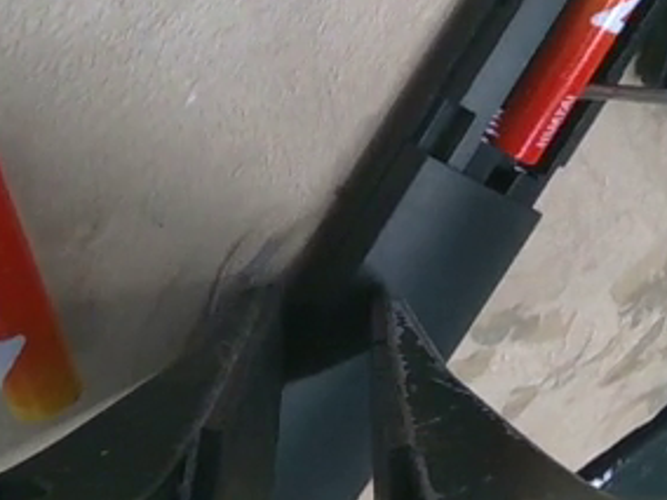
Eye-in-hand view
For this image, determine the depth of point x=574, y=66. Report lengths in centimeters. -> 14.7 cm.
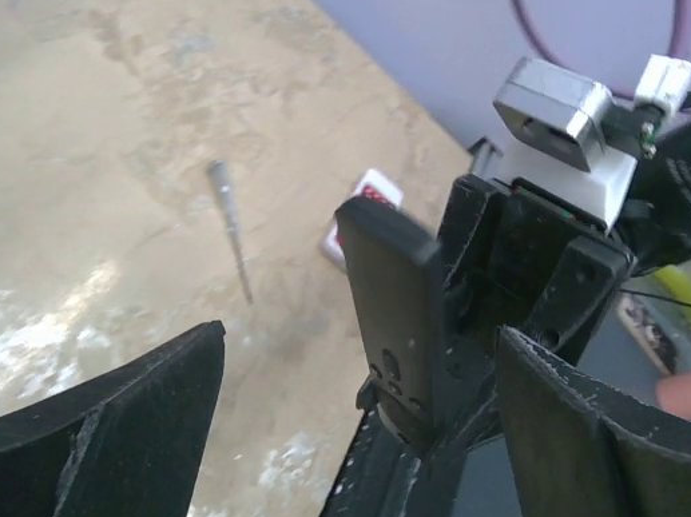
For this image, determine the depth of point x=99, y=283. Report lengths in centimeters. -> 39.1 cm.
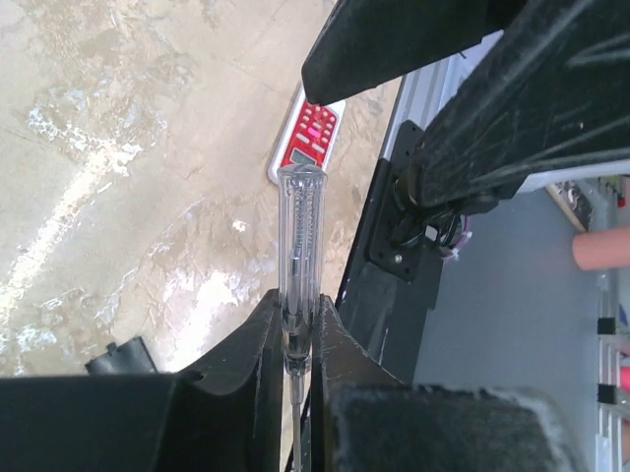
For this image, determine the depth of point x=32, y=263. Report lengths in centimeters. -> 25.6 cm.
